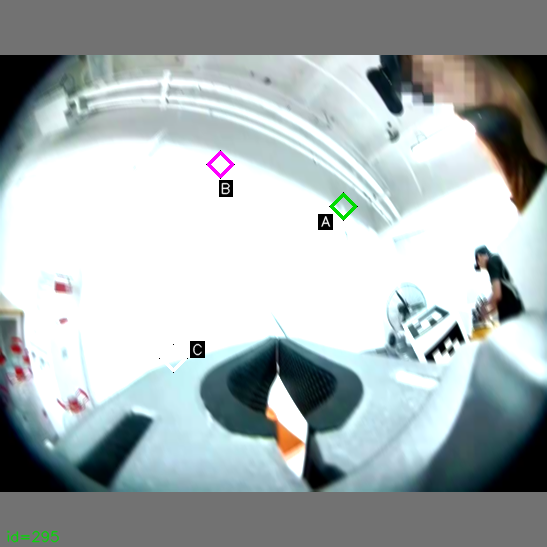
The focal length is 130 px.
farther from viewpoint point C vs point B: point B
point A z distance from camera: 196 centimetres
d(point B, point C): 167 centimetres
